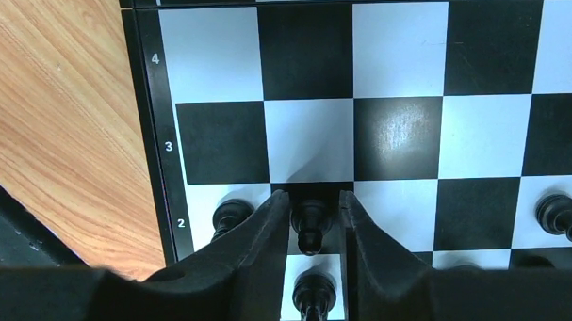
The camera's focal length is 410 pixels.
Question: i need the depth for the board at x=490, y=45
[A] 0.09 m
[B] 0.31 m
[C] 0.14 m
[D] 0.21 m
Answer: [C] 0.14 m

Question: The black pawn closer than 0.02 m to the fingertips?
[A] No
[B] Yes
Answer: [B] Yes

Question: How much do the fingers need to go left or right to get in line with the board?
[A] 0.06 m to the left
[B] 0.06 m to the right
Answer: [B] 0.06 m to the right

